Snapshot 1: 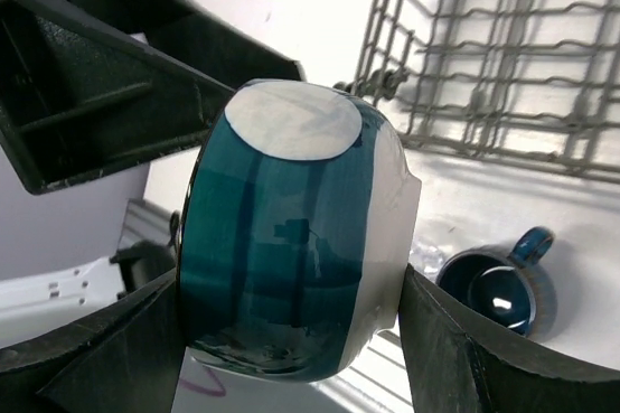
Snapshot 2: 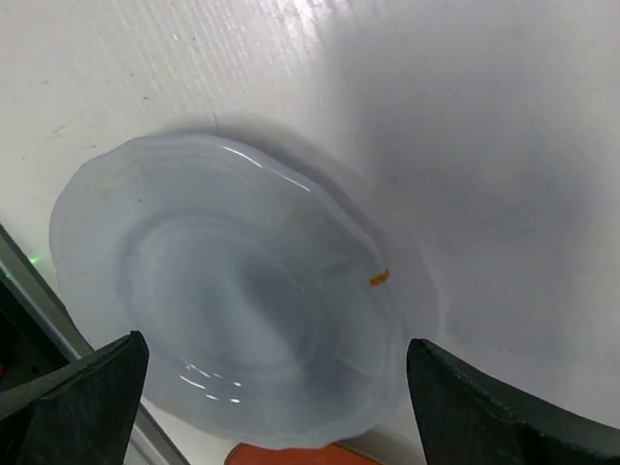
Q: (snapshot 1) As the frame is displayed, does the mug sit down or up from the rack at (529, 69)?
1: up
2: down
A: 2
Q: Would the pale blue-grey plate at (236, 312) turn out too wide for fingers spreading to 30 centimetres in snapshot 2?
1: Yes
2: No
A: 2
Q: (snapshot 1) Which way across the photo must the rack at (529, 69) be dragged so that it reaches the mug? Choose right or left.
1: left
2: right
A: 1
